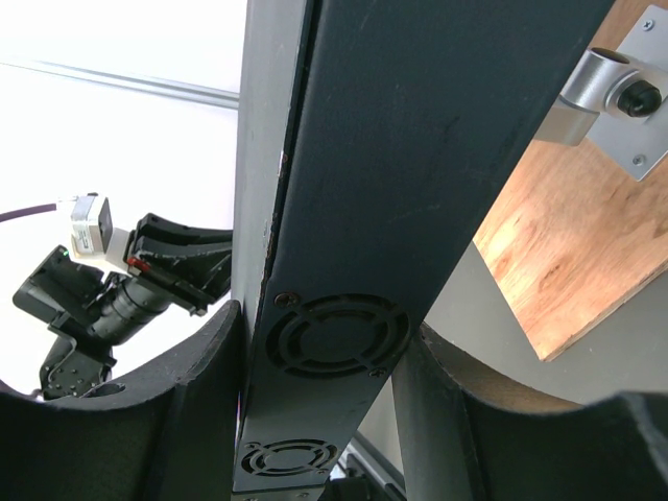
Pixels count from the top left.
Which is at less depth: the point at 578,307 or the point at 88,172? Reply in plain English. The closer one is the point at 578,307.
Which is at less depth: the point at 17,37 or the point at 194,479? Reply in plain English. The closer one is the point at 194,479.
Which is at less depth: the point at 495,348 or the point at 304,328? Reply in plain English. The closer one is the point at 304,328.
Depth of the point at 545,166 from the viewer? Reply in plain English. Approximately 403 mm.
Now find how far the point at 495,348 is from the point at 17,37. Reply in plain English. Somewhere around 1009 mm.
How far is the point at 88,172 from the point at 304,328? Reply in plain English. About 941 mm apart.
